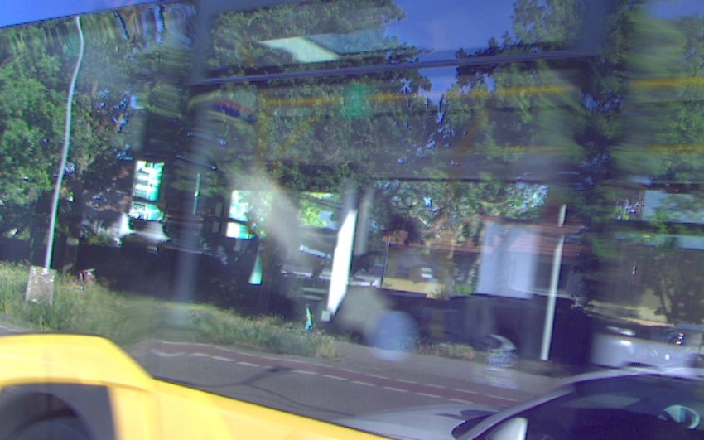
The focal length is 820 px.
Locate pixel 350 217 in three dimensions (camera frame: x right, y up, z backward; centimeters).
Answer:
(1, 1, -542)

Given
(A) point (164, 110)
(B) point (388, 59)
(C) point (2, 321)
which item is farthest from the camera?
(A) point (164, 110)

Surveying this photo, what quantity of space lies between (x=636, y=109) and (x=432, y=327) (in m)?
2.42

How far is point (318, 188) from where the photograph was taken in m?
5.88

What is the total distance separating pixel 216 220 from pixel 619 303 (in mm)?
2230

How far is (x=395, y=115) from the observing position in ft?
15.6

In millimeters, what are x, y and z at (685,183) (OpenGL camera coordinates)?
(1672, 185, -3969)

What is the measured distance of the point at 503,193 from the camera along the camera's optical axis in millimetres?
3872

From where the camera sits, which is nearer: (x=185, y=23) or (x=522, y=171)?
(x=185, y=23)

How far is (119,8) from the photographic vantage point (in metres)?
3.09

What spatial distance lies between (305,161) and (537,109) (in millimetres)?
1866

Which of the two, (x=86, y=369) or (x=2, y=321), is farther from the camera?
(x=2, y=321)

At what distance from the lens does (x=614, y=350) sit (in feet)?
5.51

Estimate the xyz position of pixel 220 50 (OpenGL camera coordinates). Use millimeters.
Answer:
(-395, 496, -2687)

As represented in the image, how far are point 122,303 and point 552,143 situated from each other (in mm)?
2311

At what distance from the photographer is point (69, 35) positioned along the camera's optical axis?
10.7ft

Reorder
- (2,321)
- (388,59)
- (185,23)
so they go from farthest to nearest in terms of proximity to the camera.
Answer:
(2,321) → (185,23) → (388,59)

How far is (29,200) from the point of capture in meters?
3.80

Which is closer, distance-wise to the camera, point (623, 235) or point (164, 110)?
point (623, 235)

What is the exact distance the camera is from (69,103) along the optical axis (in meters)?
3.99

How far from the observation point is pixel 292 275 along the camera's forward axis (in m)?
6.03

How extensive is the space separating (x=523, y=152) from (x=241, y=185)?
303 centimetres

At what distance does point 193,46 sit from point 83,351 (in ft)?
3.43
